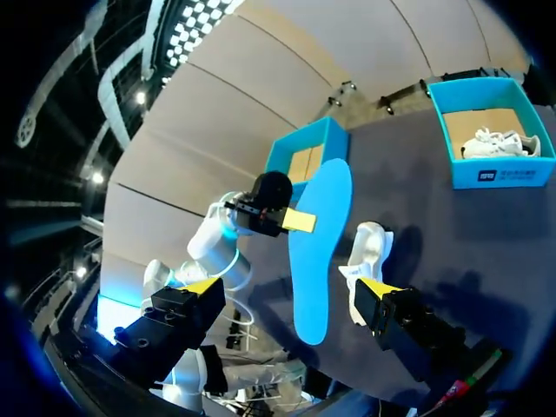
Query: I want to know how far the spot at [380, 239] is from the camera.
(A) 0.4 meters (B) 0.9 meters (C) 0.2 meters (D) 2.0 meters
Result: A
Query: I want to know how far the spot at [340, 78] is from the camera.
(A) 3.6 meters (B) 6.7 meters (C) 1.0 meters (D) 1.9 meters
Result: D
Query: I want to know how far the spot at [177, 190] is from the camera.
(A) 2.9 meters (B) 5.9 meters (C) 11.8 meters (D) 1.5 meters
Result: D
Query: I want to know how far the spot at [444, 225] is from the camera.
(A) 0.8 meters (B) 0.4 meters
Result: B
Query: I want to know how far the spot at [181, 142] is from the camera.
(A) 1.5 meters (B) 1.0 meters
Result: A
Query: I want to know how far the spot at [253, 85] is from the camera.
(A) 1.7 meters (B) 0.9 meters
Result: A
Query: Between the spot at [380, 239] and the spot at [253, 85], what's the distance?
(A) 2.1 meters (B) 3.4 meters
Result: A
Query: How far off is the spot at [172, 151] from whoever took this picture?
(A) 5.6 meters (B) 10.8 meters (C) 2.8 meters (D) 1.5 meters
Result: D
